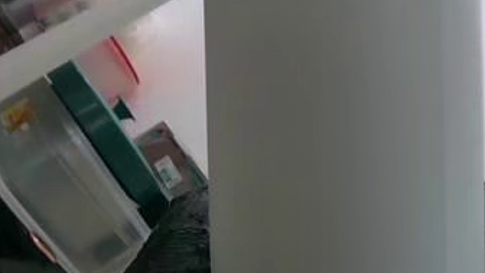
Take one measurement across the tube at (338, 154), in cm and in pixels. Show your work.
Physical span ~ 2.9 cm
Edge pixels: (209, 157), (482, 151)
Span in pixels = sqrt((482 - 209)**2 + (157 - 151)**2) = 273 px
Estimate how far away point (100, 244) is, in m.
0.97
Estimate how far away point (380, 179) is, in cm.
5.7
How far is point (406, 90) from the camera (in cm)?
5.7
